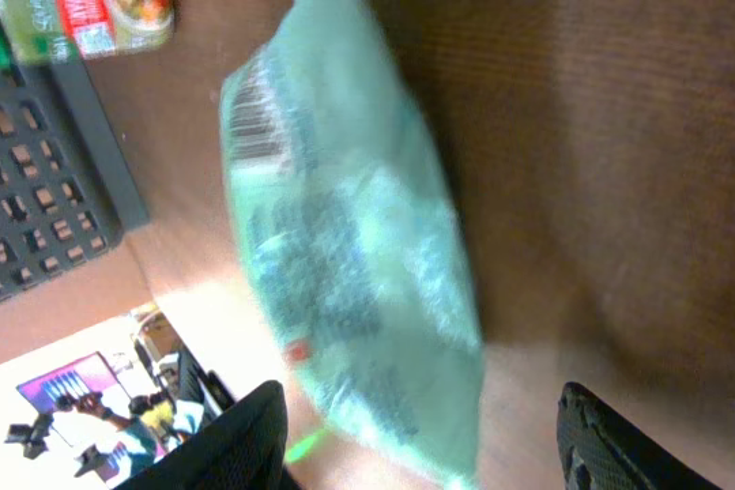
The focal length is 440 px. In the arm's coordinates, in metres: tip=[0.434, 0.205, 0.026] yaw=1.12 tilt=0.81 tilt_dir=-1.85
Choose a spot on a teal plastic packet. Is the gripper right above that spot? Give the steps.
Teal plastic packet: at (354, 257)
Spot straight below the gripper: (422, 401)
Gap right in the picture ≈ -0.020 m
Gap up in the picture ≈ 0.027 m
Picture right, in the arm's axes = (cos(yaw), sin(yaw)) = (cos(1.12), sin(1.12)) = (0.436, 0.900)
Picture up, in the arm's axes = (-sin(yaw), cos(yaw)) = (-0.900, 0.436)
Move = gap right × picture right + gap up × picture up = -0.020 × (0.436, 0.900) + 0.027 × (-0.900, 0.436) = (-0.033, -0.006) m
New position = tip + move = (0.434, 0.205) + (-0.033, -0.006) = (0.401, 0.199) m
Length of the move = √((-0.033)² + (-0.006)²) = 0.034 m
Lined up (within 0.02 m)? 0.034 ≥ 0.02, so no
